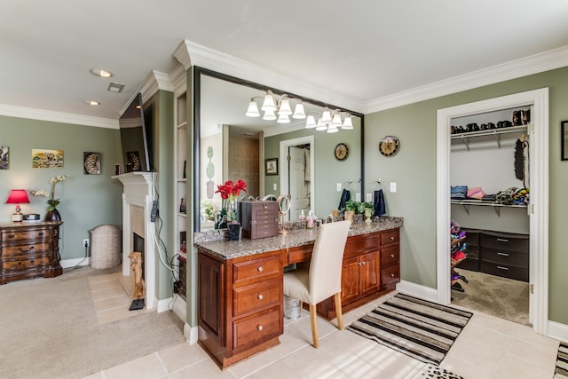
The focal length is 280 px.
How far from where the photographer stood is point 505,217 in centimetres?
405

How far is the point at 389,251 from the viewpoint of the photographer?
10.6ft

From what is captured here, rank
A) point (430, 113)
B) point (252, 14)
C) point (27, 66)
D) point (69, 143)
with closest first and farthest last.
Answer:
point (252, 14), point (27, 66), point (430, 113), point (69, 143)

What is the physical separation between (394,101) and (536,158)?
1.53m

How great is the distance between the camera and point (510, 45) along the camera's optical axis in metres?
2.21

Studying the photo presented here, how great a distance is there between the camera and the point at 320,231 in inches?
85.5

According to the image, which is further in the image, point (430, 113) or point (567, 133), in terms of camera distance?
point (430, 113)

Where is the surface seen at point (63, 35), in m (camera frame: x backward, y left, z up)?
(-2.02, 1.60, 1.11)

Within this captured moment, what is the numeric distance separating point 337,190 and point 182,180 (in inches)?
74.4

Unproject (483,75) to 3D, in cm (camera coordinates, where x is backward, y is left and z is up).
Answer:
(-269, -192, 110)

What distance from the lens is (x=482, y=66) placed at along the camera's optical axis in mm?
2578

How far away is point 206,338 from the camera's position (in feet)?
7.08

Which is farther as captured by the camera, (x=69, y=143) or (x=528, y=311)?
(x=69, y=143)

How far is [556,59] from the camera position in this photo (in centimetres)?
232

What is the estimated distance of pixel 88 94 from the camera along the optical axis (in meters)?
3.31

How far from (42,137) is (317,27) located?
4.44 metres

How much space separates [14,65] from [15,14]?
102 centimetres

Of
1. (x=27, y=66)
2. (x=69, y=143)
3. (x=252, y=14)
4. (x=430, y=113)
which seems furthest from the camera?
(x=69, y=143)

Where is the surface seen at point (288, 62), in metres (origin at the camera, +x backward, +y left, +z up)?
(-2.47, -0.04, 1.13)

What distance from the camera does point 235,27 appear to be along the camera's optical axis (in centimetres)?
193

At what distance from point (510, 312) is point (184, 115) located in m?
3.79

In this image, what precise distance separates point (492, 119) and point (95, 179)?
6276 mm

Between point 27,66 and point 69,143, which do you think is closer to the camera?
point 27,66
